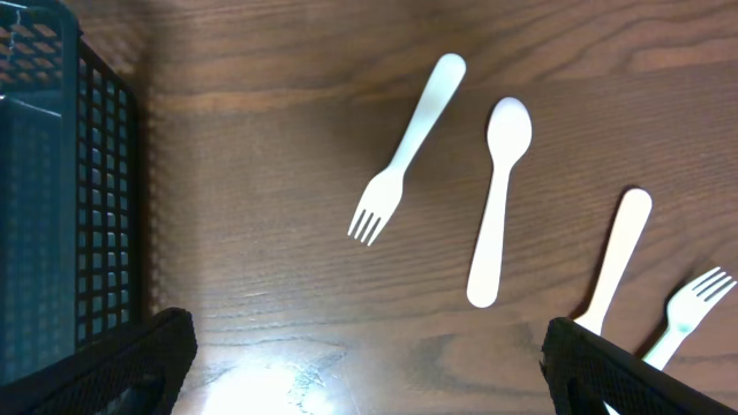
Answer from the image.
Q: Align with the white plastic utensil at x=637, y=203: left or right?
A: Right.
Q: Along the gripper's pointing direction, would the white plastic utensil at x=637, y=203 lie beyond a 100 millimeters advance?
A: Yes.
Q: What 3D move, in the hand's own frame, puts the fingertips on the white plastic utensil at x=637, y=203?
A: 206 millimeters right; 45 millimeters down; 188 millimeters forward.
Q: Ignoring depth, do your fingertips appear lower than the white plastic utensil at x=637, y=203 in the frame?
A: Yes.
